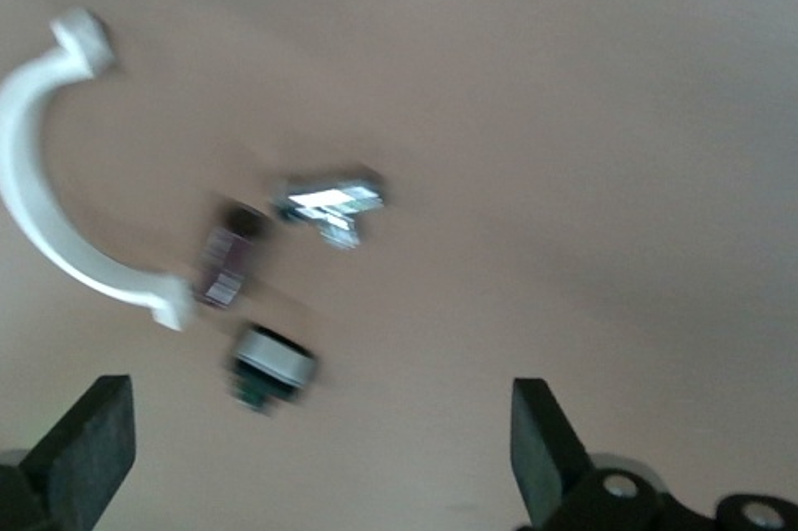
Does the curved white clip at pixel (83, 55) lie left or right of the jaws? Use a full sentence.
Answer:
The lateral correction needed for the curved white clip at pixel (83, 55) is to the left.
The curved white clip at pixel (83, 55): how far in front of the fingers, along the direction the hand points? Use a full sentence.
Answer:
The curved white clip at pixel (83, 55) lies ahead of the gripper tips, along the gripper axis, by 190 millimetres.
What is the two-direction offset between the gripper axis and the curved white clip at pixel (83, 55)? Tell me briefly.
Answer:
It's 141 millimetres left and 108 millimetres up.
